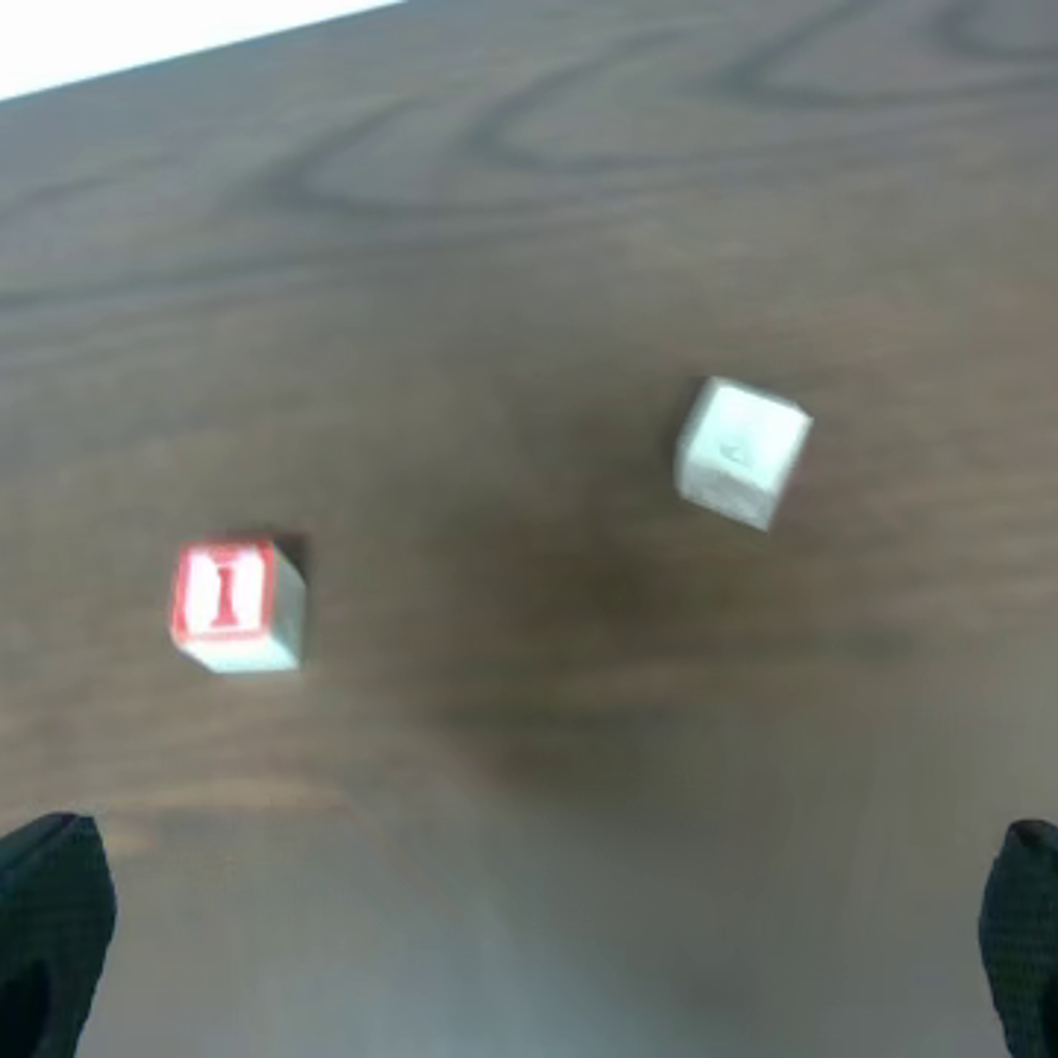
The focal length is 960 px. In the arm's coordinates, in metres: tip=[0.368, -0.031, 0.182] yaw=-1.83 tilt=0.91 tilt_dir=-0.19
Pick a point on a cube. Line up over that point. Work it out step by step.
Cube: at (242, 583)
Where the gripper would land: (596, 945)
Error right in the picture ≈ -0.104 m
Error up in the picture ≈ 0.098 m
Picture right, in the arm's axes = (cos(yaw), sin(yaw)) = (cos(-1.83), sin(-1.83)) = (-0.256, -0.967)
Picture up, in the arm's axes = (-sin(yaw), cos(yaw)) = (0.967, -0.256)
Move = error right * picture right + error up * picture up = -0.104 * (-0.256, -0.967) + 0.098 * (0.967, -0.256) = (0.121, 0.075) m
Goal = tip + move = (0.368, -0.031) + (0.121, 0.075) = (0.489, 0.044) m
Distance to move = sqrt(0.121^2 + 0.075^2) = 0.142 m
Lined up before moving (within 0.02 m)? 0.142 >= 0.02, so no
